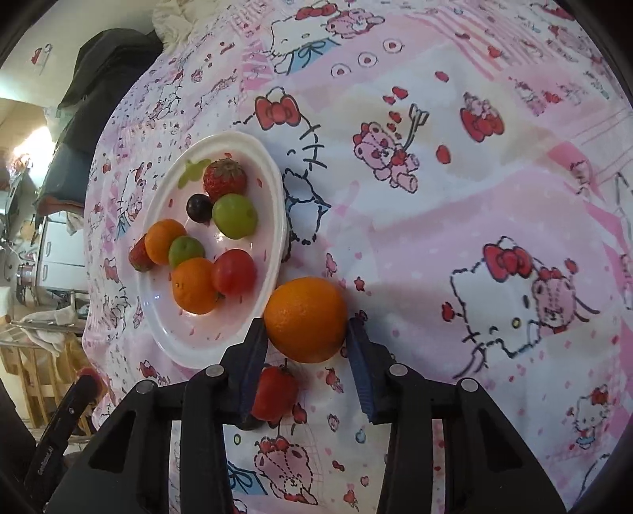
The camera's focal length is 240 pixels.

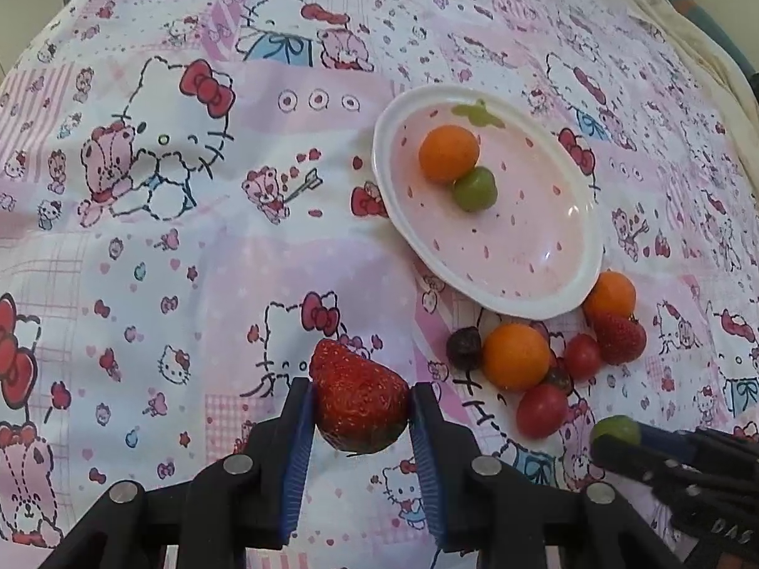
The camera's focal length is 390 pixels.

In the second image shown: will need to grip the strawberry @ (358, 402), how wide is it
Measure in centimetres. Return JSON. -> {"estimate_cm": 3.2}
